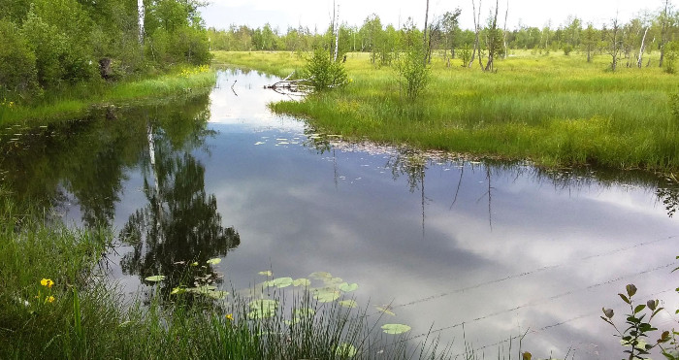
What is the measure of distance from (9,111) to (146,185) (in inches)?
311

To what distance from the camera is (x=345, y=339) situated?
12.3ft

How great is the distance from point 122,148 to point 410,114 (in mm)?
7943

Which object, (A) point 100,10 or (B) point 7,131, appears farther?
(A) point 100,10

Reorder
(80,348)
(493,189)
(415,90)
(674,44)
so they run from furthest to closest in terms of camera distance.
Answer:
(674,44) → (415,90) → (493,189) → (80,348)

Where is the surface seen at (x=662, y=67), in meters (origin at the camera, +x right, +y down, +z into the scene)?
(25.33, -8.84, 35.59)

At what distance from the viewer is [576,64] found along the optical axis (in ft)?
137

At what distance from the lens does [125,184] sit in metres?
8.20

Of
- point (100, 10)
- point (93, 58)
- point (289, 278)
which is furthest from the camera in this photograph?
point (100, 10)

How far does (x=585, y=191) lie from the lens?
8.15 meters

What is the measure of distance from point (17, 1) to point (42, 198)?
2087 cm

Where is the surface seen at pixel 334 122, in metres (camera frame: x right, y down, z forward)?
(-0.16, -1.76, 13.91)

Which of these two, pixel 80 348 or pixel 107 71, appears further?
pixel 107 71

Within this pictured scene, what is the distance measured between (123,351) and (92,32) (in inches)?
815

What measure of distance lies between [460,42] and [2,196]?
64552 mm

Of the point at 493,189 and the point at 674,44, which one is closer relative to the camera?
the point at 493,189

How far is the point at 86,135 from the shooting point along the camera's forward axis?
12.4 meters

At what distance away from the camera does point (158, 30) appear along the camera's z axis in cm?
3425

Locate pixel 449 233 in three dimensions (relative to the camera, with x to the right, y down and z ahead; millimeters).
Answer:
(1529, 741, 6293)

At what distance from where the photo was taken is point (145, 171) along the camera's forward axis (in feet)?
30.0

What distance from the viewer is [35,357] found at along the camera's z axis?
247 cm

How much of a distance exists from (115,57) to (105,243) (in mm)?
19136

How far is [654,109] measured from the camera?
11.8 meters
